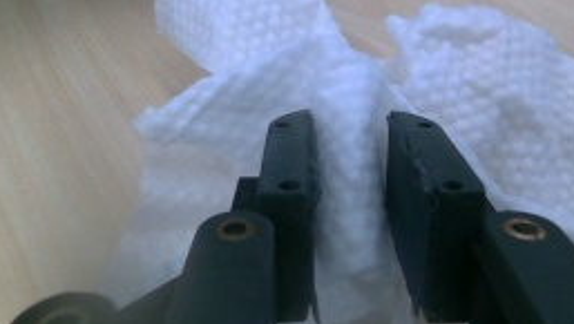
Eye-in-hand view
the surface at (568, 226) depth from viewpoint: 3.6 inches
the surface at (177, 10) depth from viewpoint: 5.7 inches
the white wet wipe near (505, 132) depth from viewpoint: 3.9 inches
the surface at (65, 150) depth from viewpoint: 6.0 inches
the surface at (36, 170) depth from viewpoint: 5.9 inches
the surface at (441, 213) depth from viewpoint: 2.7 inches
